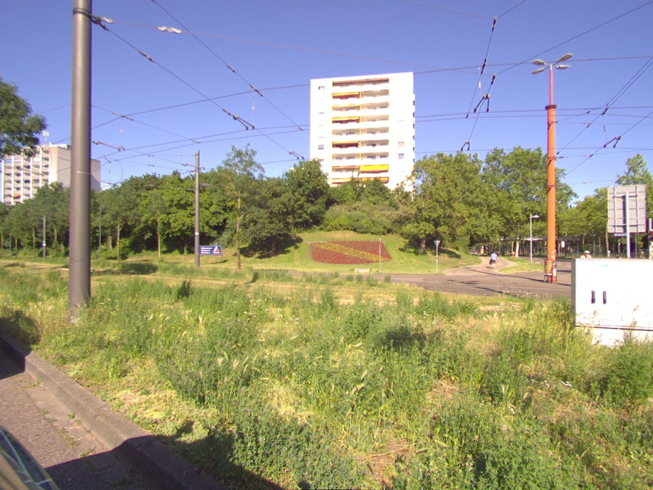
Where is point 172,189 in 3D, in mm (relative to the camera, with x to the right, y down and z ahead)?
(-20439, -7151, 54485)

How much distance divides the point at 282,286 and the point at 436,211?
98.7 feet

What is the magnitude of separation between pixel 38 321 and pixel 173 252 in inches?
2224

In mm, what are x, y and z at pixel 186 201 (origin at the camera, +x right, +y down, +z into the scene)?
(-17996, -5510, 52745)

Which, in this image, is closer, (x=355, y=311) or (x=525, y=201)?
(x=355, y=311)

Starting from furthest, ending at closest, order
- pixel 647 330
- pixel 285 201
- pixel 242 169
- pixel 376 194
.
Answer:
pixel 376 194, pixel 285 201, pixel 242 169, pixel 647 330

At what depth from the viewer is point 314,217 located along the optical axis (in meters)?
52.7

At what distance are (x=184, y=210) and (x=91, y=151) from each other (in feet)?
168

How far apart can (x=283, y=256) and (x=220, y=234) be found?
14105 millimetres

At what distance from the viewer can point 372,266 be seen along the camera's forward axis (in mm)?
41180

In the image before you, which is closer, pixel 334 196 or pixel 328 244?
pixel 328 244

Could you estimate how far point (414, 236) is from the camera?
51841 mm

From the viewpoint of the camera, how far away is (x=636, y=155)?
5341 centimetres

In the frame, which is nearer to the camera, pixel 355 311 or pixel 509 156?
pixel 355 311

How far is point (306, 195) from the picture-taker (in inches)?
2046

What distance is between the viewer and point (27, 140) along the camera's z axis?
618 inches

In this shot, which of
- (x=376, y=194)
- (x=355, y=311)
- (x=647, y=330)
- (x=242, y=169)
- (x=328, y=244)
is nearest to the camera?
(x=647, y=330)

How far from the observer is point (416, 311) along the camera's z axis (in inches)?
353

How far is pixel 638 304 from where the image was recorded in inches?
246

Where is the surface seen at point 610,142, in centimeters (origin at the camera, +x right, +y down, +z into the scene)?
(994, -349, 1407)

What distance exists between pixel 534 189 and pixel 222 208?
165 feet

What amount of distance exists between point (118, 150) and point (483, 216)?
62716mm

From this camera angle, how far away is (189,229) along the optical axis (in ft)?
170
